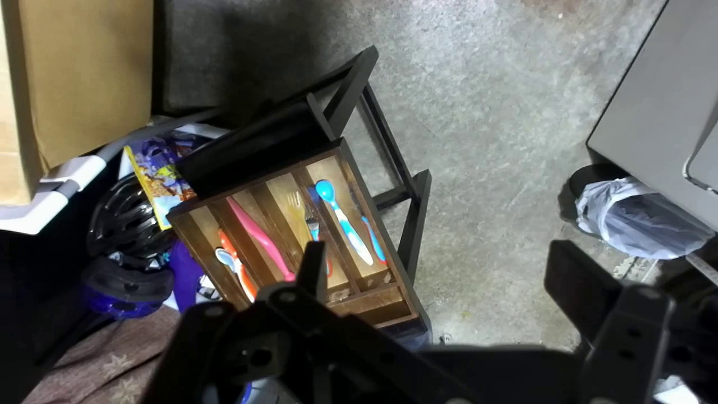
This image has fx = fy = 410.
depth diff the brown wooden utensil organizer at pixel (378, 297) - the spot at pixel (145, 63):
-13.1 centimeters.
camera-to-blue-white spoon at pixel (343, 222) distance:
62.8 centimeters.
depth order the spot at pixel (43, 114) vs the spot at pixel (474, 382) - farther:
The spot at pixel (43, 114).
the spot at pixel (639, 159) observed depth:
101.5 centimeters.
